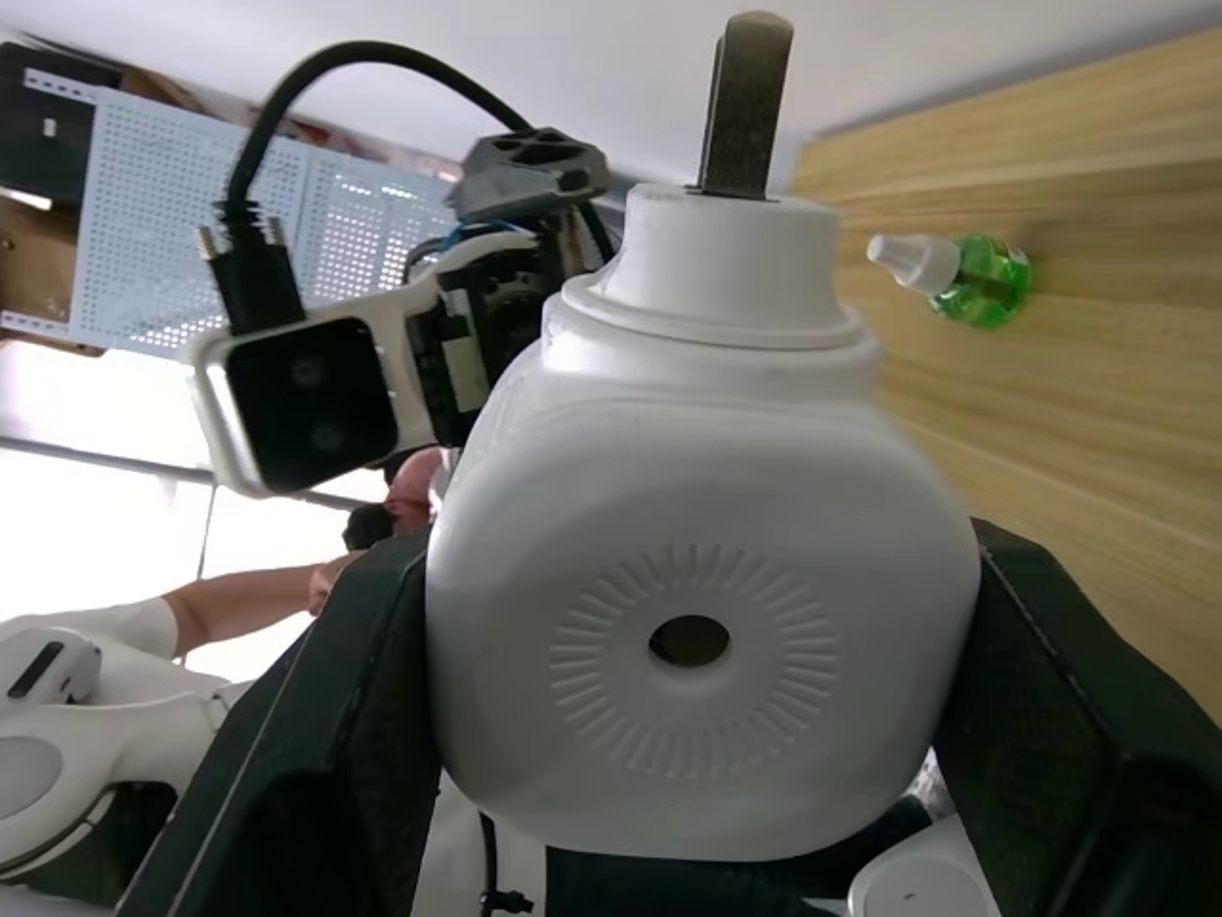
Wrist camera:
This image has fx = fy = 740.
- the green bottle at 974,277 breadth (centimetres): 3.8
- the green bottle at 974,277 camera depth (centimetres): 37.9
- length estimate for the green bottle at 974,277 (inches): 3.3
